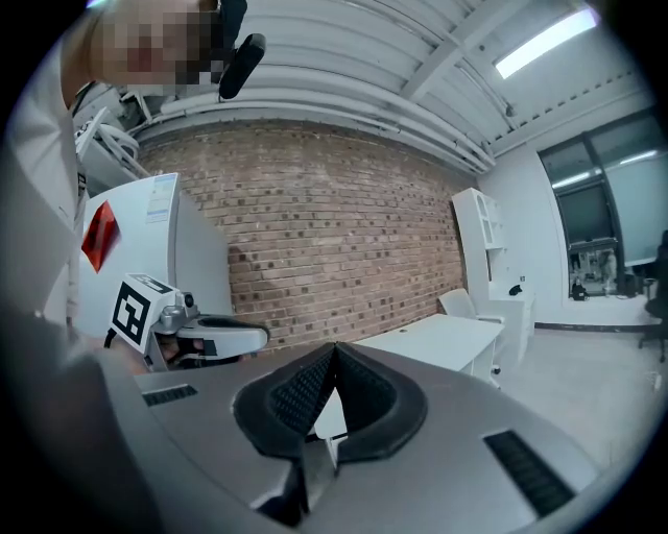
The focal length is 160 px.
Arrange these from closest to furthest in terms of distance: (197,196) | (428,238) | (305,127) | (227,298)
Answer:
(227,298) < (197,196) < (305,127) < (428,238)

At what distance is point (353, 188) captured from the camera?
112.6 cm

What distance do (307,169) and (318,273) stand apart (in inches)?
29.55

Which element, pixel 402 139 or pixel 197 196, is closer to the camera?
pixel 197 196

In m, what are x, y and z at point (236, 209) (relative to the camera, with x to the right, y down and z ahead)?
(-0.621, -0.345, 0.850)

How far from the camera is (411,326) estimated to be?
110.9 centimetres

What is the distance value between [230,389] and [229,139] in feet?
4.878

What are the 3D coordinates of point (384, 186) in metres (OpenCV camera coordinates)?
(0.410, -0.672, 1.232)

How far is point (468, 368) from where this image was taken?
0.644m

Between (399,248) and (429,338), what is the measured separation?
2.289ft

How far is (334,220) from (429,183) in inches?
49.24

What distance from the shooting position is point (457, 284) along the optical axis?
56.96 inches

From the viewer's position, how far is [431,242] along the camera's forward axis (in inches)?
53.31

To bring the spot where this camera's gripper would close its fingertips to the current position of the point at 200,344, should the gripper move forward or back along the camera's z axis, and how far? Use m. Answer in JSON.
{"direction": "forward", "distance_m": 0.029}

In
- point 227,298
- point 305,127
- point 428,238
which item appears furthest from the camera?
point 428,238

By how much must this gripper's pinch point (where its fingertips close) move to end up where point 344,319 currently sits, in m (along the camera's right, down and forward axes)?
(0.062, 0.312, 0.902)

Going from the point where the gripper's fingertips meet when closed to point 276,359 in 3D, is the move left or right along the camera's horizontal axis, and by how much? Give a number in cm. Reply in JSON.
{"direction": "left", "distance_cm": 2.4}

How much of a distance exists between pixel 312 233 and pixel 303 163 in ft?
1.779

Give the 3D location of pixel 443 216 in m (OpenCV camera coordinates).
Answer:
(1.144, -0.520, 1.465)

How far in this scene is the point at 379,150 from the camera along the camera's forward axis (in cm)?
126.9

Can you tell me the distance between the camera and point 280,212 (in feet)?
3.075

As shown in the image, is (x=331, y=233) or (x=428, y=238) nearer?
(x=331, y=233)

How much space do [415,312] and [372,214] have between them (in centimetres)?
88.5

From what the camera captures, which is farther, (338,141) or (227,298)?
(338,141)

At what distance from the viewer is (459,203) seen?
139.7 centimetres

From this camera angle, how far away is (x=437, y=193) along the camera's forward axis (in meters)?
1.483

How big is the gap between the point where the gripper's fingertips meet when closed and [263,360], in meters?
0.048
